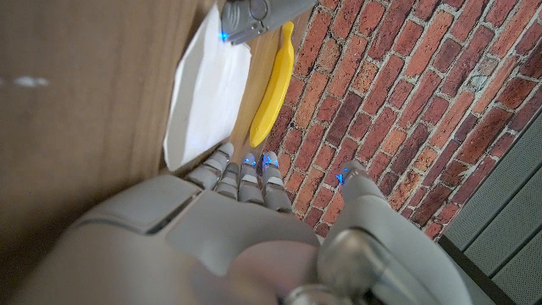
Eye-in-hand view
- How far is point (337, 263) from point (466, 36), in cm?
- 86.8 cm.
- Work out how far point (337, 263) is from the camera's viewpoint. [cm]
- 5.5 cm.
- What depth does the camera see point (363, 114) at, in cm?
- 67.3 cm.
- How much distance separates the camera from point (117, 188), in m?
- 0.077 m.
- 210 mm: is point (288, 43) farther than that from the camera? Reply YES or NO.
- YES.
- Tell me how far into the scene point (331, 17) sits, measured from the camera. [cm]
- 60.0 cm.
